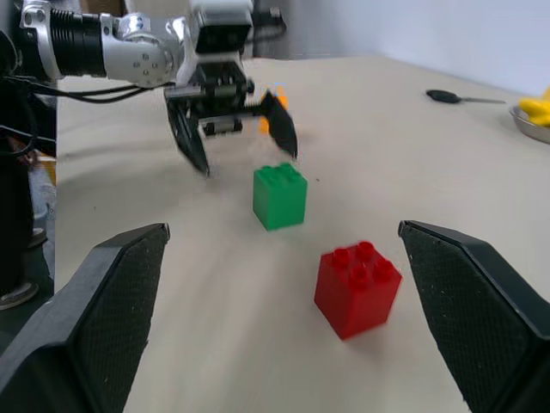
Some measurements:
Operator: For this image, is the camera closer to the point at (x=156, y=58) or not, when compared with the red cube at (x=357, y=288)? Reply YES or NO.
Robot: NO
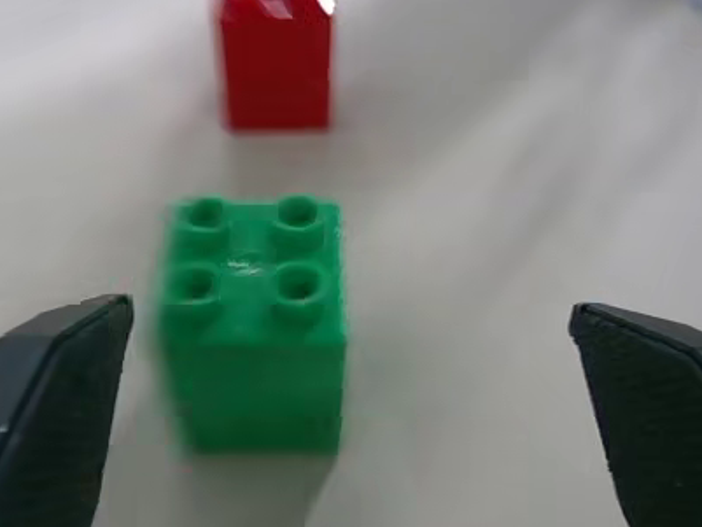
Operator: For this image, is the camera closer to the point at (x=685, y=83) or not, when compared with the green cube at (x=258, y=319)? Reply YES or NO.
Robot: NO
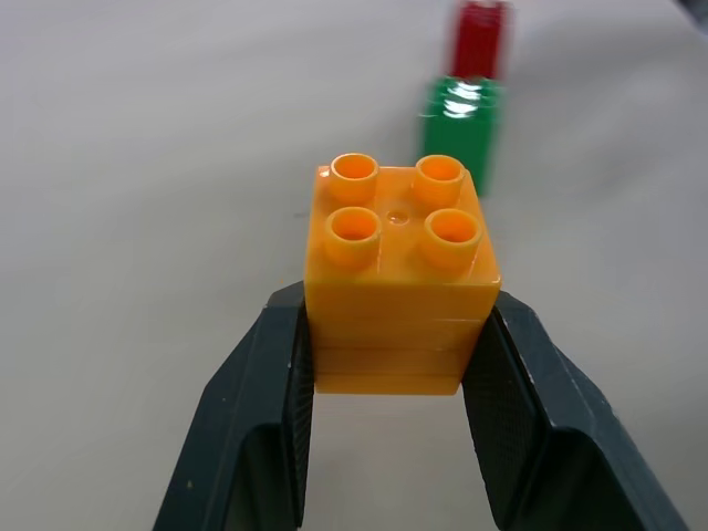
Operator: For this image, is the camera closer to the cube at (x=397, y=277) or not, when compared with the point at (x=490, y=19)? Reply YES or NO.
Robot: YES
